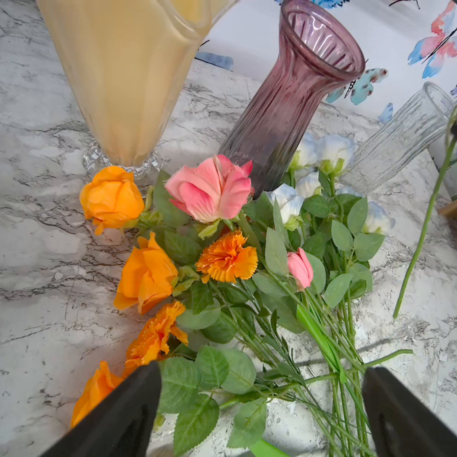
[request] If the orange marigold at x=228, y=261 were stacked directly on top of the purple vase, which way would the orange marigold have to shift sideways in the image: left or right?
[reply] right
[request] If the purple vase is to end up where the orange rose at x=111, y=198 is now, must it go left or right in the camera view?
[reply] left
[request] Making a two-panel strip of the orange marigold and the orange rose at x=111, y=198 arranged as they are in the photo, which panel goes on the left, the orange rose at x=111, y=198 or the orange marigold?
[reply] the orange rose
